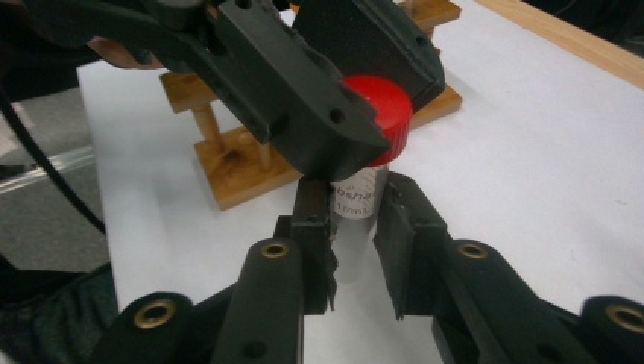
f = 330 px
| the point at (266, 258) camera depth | 68 mm |
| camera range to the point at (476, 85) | 341 mm |
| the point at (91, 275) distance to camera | 322 mm |
